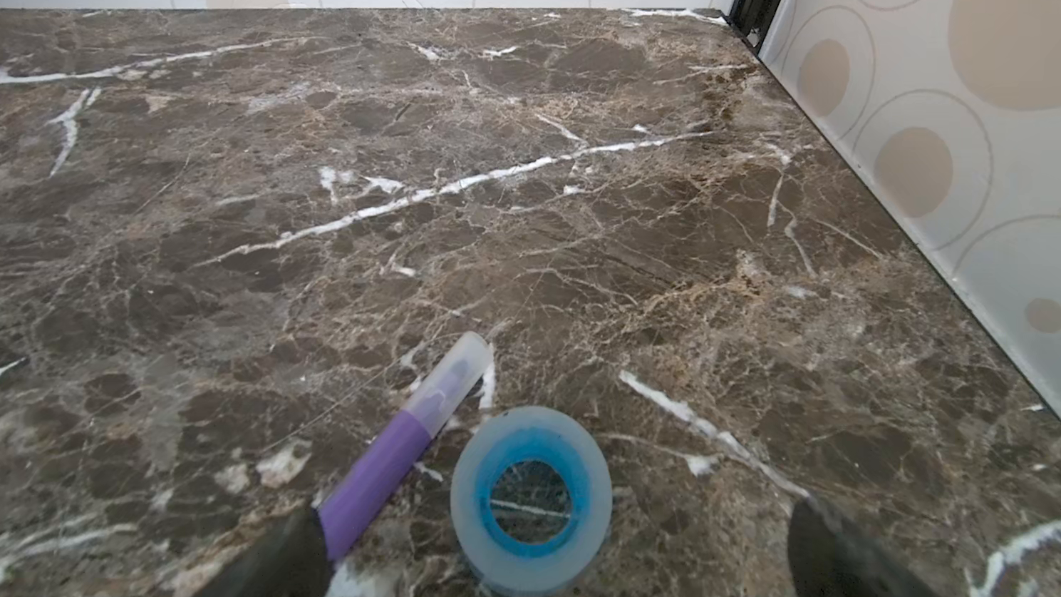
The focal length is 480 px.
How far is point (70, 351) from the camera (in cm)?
17.7
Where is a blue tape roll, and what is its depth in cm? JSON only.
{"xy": [526, 571], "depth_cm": 13.5}
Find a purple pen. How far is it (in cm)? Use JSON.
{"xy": [350, 509], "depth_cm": 14.4}
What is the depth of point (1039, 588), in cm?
16.0
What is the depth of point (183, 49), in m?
0.301
